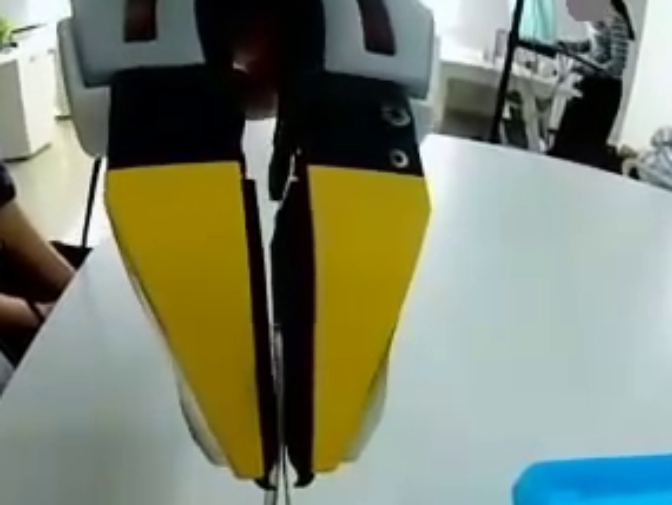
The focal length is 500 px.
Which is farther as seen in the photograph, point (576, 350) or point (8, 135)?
point (8, 135)

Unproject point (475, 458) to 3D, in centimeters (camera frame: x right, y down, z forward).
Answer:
(6.3, 8.7, 19.8)

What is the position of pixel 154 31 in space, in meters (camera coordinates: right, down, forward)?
(-0.032, -0.043, 0.083)

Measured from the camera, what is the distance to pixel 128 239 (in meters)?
0.066

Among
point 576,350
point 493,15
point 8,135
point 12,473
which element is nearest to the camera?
point 12,473

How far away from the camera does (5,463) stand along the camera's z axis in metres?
0.162

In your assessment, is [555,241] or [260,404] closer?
[260,404]

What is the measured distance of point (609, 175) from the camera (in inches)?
26.89

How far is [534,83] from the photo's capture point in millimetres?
1962

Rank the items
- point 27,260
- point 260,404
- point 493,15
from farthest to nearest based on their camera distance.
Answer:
point 493,15
point 27,260
point 260,404

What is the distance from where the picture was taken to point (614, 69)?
1.949m

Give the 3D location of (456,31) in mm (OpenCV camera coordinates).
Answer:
(947, -1764, 3574)

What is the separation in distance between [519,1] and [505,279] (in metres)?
1.645

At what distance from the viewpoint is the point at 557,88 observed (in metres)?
1.947

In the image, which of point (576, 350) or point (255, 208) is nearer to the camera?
point (255, 208)

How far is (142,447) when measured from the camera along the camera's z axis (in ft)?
0.600

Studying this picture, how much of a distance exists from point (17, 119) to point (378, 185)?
3.263 meters

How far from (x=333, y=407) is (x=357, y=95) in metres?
0.054

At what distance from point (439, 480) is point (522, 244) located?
0.855 ft

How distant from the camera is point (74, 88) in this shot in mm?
78

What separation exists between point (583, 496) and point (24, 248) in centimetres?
81.6

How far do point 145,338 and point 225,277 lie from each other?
0.655 feet

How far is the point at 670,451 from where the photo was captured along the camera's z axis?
212 mm
